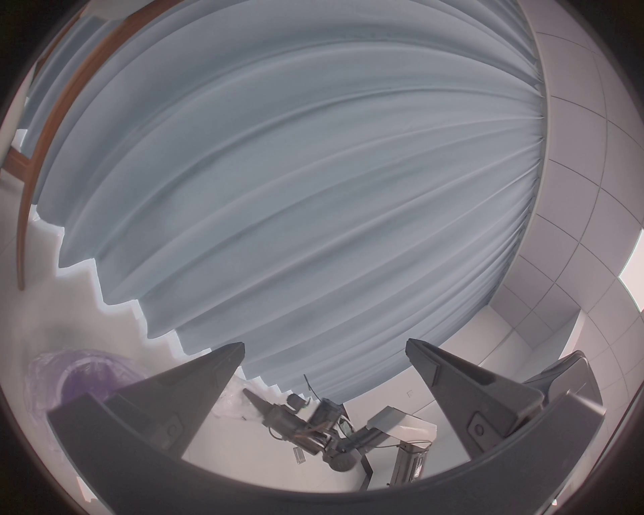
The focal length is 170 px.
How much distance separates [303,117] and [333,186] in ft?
0.667

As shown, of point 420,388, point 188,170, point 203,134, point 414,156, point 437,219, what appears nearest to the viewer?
point 203,134

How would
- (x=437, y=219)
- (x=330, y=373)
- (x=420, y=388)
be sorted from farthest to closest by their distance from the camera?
1. (x=420, y=388)
2. (x=330, y=373)
3. (x=437, y=219)

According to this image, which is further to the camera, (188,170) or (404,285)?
(404,285)

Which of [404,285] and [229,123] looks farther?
[404,285]

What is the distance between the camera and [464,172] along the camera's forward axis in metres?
0.486

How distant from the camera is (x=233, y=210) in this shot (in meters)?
0.340

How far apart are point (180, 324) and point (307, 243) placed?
468mm

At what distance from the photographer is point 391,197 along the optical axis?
46.6 centimetres

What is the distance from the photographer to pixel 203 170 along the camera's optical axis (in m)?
0.320

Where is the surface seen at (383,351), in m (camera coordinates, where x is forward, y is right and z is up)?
(1.192, 0.469, -0.720)

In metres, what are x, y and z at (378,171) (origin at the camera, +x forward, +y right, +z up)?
(0.484, 0.171, 0.268)

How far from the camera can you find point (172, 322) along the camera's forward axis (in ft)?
1.359

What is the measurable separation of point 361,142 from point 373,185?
0.503 ft

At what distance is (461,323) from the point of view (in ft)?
5.741

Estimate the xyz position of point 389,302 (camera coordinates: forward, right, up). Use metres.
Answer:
(0.848, 0.347, -0.230)

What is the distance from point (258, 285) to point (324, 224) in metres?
0.307

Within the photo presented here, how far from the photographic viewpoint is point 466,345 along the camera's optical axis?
1.701 meters

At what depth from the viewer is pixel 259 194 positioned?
0.338 meters

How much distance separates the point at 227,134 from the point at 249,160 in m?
0.085

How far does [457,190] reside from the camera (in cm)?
60.8

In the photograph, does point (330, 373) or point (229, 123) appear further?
point (330, 373)

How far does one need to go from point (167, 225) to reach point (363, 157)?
0.502 metres
